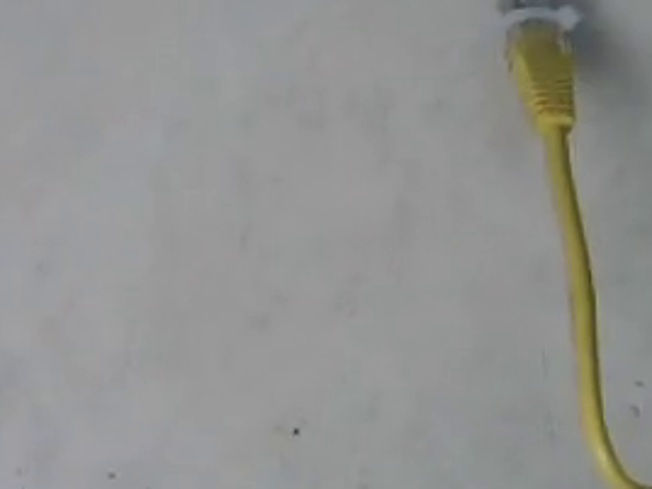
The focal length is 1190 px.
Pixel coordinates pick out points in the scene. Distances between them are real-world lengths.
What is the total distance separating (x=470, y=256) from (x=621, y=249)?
0.117 ft

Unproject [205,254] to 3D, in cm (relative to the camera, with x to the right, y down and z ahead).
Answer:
(-3.0, 0.2, 29.6)

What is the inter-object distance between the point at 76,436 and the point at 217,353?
4.2 centimetres

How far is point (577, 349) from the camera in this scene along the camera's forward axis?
11.23 inches

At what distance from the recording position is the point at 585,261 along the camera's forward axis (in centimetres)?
28.3

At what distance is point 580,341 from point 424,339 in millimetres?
37

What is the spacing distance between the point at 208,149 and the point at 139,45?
0.031 metres

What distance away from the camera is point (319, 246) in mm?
294

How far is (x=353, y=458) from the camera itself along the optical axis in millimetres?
293

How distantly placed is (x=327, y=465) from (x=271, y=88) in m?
0.094

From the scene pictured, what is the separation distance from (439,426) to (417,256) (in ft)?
0.138

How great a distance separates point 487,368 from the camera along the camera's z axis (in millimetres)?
291

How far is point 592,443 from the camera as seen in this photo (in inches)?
11.04

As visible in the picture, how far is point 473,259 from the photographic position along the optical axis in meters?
0.292

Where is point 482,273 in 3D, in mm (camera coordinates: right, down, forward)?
(38, 7, 292)

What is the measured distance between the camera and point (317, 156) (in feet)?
0.967

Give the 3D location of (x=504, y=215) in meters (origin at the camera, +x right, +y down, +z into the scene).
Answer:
(0.043, -0.007, 0.291)

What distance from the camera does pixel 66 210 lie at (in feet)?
0.980
